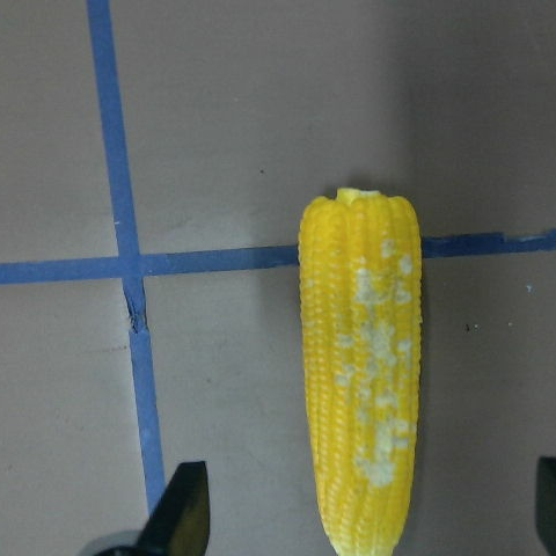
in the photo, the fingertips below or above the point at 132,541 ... above
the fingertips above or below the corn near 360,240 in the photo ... below
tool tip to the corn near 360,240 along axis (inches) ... 2.0
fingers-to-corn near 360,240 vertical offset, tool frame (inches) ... up 2.6
